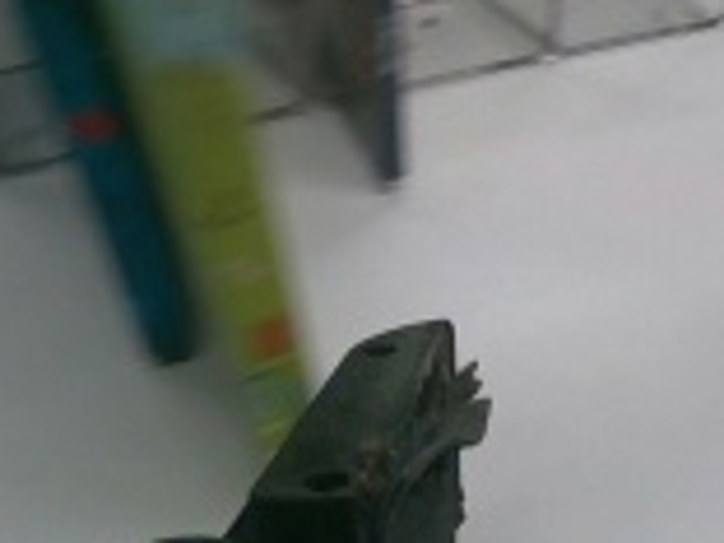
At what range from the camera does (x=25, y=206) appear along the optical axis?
0.790 feet

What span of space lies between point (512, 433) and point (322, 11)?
0.394 feet

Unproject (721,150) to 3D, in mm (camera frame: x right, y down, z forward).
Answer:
(100, -34, 271)

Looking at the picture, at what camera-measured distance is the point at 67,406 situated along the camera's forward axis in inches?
7.57

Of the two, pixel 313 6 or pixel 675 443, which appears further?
pixel 313 6

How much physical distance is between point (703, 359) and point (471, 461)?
58 mm

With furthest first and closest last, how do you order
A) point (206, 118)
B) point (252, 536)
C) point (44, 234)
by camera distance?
1. point (44, 234)
2. point (206, 118)
3. point (252, 536)

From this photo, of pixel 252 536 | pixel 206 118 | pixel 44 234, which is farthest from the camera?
pixel 44 234

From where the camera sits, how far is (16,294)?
217 mm

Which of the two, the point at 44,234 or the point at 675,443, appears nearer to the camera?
the point at 675,443

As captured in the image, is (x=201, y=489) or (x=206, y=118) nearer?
(x=206, y=118)

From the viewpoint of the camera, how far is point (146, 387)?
0.643 feet

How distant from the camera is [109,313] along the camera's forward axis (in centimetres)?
21.3

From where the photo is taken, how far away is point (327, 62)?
26.1 centimetres

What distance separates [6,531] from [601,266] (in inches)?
5.14

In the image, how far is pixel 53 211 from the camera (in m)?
0.240

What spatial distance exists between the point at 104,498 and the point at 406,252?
0.086 meters

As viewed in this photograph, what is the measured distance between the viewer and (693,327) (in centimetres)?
21.2

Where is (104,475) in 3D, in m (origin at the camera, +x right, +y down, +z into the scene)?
(-0.041, 0.034, 0.179)

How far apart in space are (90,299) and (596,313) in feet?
0.336

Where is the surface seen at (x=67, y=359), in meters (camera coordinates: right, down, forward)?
(-0.053, 0.017, 0.202)

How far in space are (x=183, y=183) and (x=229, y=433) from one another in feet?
0.239

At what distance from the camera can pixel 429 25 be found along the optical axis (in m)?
0.317
